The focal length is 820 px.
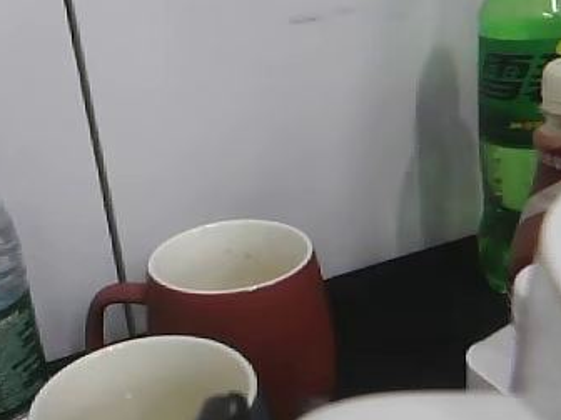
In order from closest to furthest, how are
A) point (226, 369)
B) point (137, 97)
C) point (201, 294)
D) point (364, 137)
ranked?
1. point (226, 369)
2. point (201, 294)
3. point (137, 97)
4. point (364, 137)

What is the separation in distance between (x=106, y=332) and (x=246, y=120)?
0.463ft

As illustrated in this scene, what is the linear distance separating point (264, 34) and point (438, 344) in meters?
0.192

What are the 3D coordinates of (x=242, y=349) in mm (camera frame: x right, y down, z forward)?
(-16, 59, 343)

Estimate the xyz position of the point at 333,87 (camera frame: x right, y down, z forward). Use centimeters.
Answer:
(3.0, -7.1, 48.3)

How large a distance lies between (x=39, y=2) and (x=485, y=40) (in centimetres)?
23.4

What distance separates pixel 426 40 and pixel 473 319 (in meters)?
0.171

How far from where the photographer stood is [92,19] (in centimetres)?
41.2

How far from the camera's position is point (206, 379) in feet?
0.972

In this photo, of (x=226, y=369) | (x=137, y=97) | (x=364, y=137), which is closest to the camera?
(x=226, y=369)

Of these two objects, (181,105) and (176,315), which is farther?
(181,105)

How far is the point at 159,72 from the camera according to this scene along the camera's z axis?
434 mm

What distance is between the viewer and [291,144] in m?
0.480

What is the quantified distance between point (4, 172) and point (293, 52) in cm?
17.1

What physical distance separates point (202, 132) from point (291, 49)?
6.9cm

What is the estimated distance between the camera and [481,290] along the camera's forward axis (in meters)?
0.477

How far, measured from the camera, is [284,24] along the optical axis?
459mm

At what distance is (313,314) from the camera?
0.362m

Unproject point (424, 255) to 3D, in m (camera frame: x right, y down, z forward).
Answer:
(0.092, 0.029, 0.525)

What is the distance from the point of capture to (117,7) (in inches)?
16.39

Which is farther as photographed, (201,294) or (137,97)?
(137,97)

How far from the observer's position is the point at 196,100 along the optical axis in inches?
17.61

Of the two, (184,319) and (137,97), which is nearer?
(184,319)
